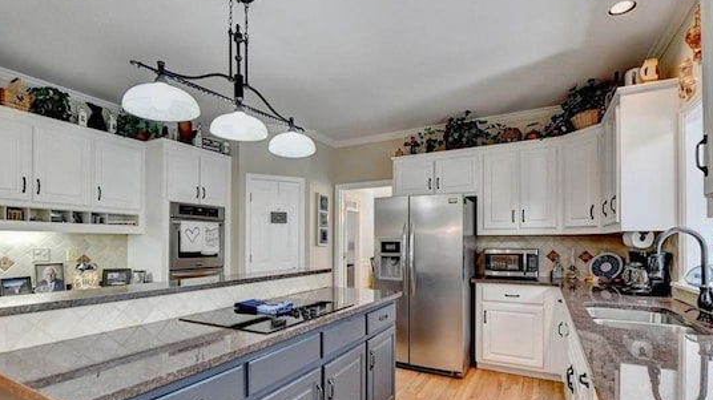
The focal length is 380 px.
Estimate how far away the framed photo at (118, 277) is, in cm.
360.9
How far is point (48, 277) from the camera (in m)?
3.311
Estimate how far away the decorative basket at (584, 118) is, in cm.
333.0
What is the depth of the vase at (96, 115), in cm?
348.4
